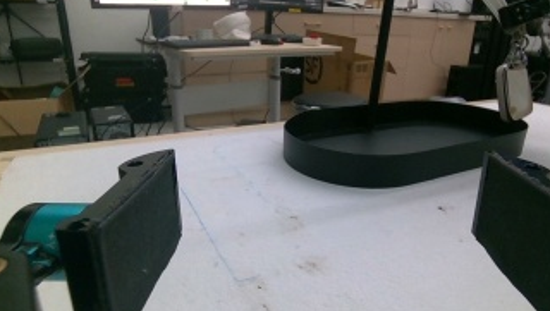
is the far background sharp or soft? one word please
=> soft
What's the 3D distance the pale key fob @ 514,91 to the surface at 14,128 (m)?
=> 2.34
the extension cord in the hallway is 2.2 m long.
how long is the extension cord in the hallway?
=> it's 2.2 m long
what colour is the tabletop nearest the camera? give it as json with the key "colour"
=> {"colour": "white"}
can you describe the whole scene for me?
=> two dark gripper jaws reach in from the sides over a pale work surface with a few marks on it. a shallow black oval tray with an upright pole sits ahead, and a small pale tag-like item hangs at the right. behind that is a cluttered room with a desk, cabinets, boxes and a black case.
